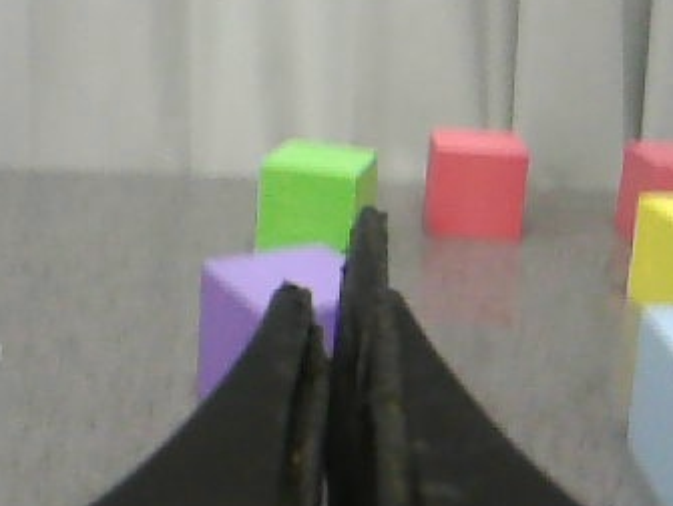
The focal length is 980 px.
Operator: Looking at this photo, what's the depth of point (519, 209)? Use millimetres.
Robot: 658 millimetres
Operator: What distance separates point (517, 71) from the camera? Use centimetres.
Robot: 76.6 centimetres
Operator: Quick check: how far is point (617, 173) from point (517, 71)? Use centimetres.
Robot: 12.4 centimetres
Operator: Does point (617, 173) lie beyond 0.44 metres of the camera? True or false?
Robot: true
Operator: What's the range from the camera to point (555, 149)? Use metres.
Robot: 0.792 metres
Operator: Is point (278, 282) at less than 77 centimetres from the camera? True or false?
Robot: true
